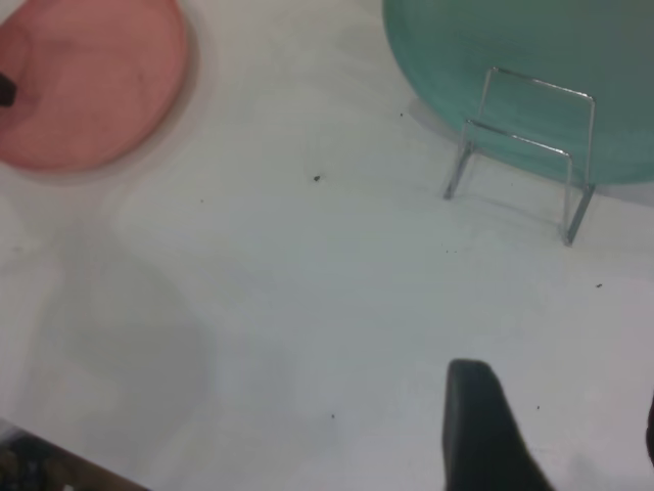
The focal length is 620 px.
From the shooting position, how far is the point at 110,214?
48.9 cm

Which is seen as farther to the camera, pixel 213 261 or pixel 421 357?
pixel 213 261

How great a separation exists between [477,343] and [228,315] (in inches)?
6.68

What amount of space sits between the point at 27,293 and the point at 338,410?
0.853ft

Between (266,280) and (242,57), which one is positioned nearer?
(266,280)

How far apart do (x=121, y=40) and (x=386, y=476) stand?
1.361 feet

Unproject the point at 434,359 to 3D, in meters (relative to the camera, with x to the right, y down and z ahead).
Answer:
(0.071, 0.069, 0.394)

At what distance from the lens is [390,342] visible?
15.90 inches

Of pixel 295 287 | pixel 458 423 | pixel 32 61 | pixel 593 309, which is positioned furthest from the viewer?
pixel 32 61

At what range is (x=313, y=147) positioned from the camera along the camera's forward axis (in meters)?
0.47

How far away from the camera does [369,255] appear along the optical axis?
0.43 m

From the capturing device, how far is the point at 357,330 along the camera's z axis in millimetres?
411

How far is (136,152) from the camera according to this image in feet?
1.65

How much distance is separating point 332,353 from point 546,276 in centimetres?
14.5

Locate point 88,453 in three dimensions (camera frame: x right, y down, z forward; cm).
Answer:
(-15.7, 13.7, 42.3)

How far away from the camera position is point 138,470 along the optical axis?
412mm

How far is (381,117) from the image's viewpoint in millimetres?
465

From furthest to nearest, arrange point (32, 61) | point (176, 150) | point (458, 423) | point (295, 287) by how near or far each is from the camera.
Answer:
point (32, 61), point (176, 150), point (295, 287), point (458, 423)

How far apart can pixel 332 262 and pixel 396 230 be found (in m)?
0.05

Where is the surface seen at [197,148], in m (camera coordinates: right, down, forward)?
(-0.098, -0.081, 0.493)

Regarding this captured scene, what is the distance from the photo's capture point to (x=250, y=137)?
485mm

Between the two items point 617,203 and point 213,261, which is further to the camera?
point 213,261

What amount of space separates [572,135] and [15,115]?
1.454 ft
